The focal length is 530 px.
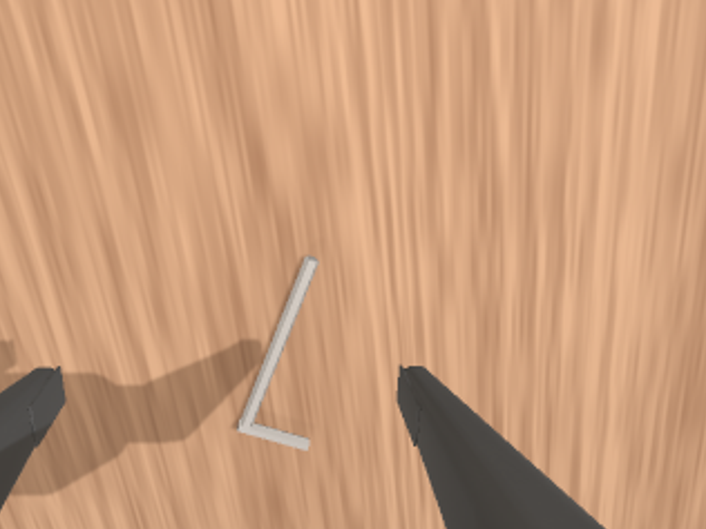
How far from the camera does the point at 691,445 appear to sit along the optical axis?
237 mm

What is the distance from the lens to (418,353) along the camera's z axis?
0.203 m

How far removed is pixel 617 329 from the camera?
21.1 centimetres

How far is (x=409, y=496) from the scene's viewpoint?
229 mm

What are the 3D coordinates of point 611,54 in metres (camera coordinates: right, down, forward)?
(0.076, -0.064, 0.173)

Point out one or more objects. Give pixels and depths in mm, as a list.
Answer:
- hex key (273, 360): 191 mm

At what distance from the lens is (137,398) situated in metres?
0.193

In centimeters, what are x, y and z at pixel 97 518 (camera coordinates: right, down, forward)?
(-10.9, 10.9, 21.2)

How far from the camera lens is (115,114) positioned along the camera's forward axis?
15.5 cm

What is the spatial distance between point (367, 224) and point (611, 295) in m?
0.092

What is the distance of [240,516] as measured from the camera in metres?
0.222

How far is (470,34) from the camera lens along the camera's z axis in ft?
0.537
